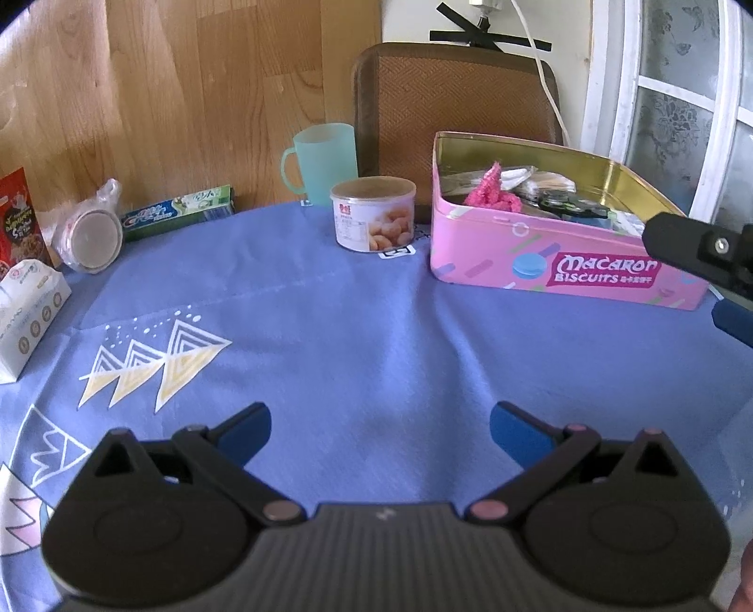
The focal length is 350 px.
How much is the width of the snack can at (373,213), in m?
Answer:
About 0.075 m.
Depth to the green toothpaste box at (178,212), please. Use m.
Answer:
About 0.404 m.
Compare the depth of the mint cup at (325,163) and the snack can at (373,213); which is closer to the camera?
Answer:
The snack can.
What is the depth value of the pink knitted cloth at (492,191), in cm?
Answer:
About 26.3 cm.
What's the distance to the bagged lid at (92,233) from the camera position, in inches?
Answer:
About 12.5 in.
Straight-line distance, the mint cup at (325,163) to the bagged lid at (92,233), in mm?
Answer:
About 323 mm.
